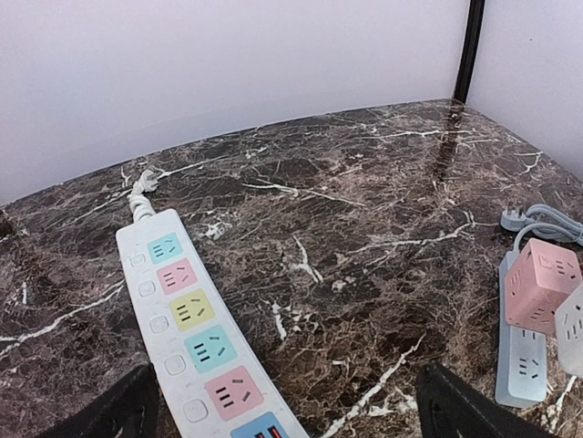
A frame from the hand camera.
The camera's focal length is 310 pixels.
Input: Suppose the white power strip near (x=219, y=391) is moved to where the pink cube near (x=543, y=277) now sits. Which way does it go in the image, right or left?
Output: right
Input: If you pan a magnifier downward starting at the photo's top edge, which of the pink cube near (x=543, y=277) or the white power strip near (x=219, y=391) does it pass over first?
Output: the pink cube
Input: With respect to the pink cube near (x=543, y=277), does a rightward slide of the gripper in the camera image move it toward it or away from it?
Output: toward it
